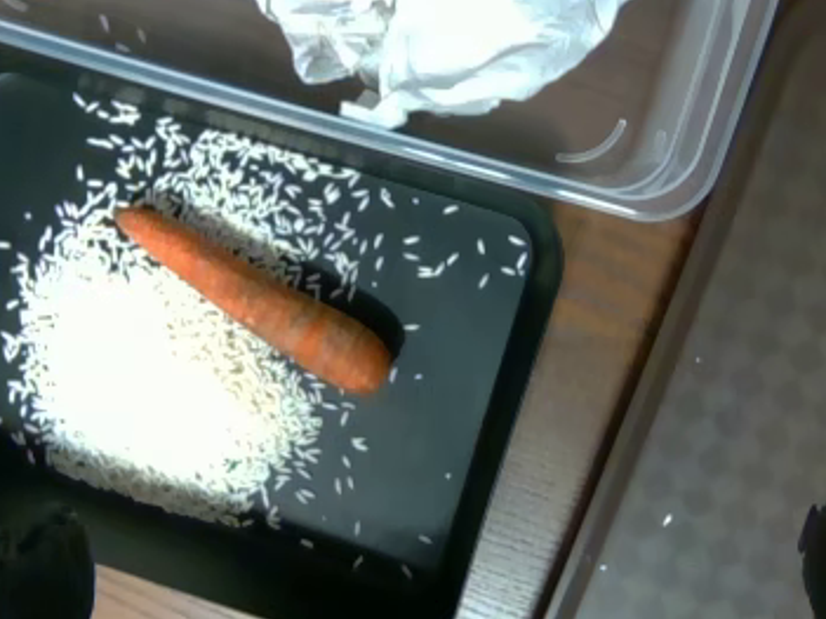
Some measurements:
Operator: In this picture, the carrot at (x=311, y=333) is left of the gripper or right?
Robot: Left
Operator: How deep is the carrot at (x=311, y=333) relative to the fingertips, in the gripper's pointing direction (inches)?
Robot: 7.4 inches
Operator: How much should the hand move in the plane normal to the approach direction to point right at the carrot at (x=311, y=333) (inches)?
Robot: Left 2.0 inches, then down 3.2 inches
